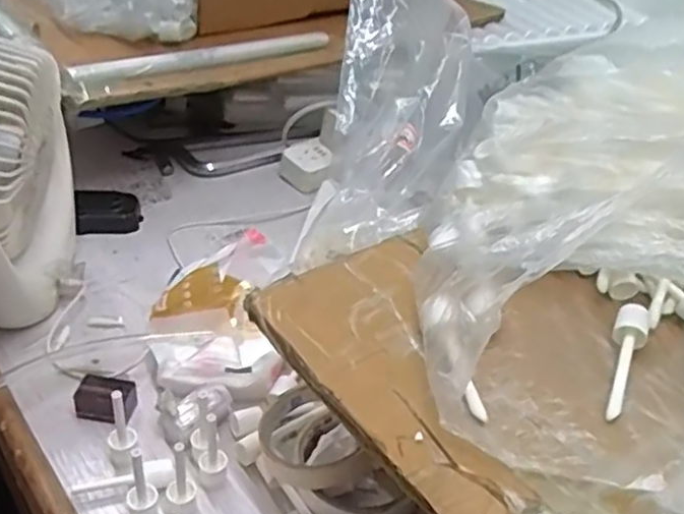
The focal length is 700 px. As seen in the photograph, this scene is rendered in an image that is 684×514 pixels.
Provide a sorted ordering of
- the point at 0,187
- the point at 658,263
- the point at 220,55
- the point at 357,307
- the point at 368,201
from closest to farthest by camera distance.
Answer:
the point at 658,263 → the point at 357,307 → the point at 0,187 → the point at 368,201 → the point at 220,55

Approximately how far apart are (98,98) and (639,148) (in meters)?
0.49

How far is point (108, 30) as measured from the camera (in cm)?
76.3

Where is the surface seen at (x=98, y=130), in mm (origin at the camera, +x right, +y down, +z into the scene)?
(-297, -153, 855)

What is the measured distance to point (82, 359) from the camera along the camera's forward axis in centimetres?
55.3

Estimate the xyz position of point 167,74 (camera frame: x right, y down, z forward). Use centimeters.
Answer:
(-17.6, -18.3, 70.7)

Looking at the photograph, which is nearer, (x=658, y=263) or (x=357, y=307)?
(x=658, y=263)

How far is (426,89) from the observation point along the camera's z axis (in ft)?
2.24

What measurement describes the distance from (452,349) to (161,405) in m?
0.24

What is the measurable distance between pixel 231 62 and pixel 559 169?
439 millimetres

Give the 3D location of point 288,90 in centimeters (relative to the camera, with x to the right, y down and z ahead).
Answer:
(-6.8, -21.1, 89.1)

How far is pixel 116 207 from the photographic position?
0.70 meters

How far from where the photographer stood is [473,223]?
438 millimetres

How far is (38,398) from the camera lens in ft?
1.72

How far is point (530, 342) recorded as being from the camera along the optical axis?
41.4 centimetres

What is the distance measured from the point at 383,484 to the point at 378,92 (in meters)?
0.35

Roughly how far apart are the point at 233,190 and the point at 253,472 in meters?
0.37

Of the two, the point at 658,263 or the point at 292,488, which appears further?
the point at 292,488

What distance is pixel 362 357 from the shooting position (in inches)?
15.63

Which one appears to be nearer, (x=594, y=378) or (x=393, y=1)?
(x=594, y=378)

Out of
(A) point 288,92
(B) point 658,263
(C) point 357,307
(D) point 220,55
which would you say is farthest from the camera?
(A) point 288,92

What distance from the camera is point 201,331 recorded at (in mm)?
563
